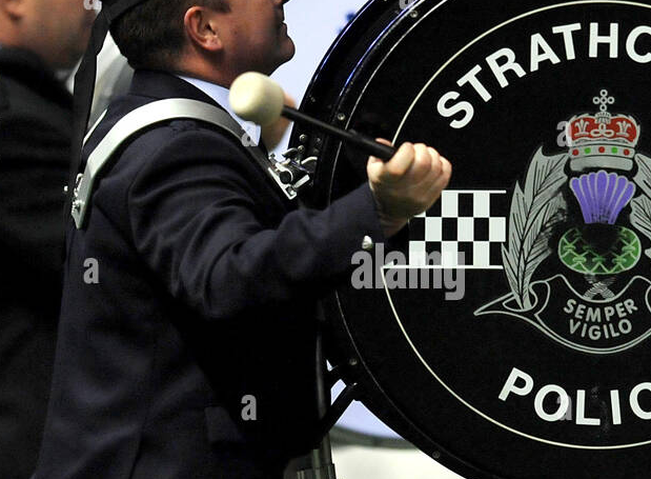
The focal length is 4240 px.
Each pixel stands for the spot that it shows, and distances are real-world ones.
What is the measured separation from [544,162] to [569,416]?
334 mm

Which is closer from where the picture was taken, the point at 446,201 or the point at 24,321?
the point at 446,201

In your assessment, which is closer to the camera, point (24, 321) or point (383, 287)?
point (383, 287)

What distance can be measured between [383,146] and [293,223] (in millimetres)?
215

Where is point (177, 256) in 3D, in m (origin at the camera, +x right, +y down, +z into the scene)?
(-0.18, 0.02, 5.17)

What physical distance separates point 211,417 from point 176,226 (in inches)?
12.5

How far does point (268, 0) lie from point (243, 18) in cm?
5

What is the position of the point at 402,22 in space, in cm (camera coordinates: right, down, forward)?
(10, -28, 546)

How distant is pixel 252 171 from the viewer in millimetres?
5431

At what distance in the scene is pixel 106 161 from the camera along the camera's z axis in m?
5.48

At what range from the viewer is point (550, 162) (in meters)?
5.54

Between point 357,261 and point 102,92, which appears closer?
point 357,261

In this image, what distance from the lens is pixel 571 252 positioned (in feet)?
18.3

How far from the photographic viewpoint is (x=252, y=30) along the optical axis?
5.65 m

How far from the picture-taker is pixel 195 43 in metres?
5.65

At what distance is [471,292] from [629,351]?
22cm

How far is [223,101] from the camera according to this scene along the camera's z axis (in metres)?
6.13

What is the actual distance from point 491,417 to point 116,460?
499 millimetres

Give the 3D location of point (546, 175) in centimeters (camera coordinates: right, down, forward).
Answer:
(29, -8, 554)

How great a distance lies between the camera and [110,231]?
545cm

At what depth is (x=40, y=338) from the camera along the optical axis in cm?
711
